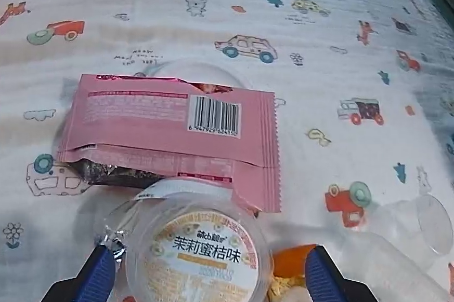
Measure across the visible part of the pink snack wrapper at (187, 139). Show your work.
Real size ≈ 13.0 cm
Endpoints: (65, 120), (278, 154)
Size in the image = sqrt((278 - 65)^2 + (154 - 120)^2) = 216 px
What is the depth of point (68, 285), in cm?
8.7
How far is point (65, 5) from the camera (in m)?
0.231
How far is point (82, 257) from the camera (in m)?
0.163
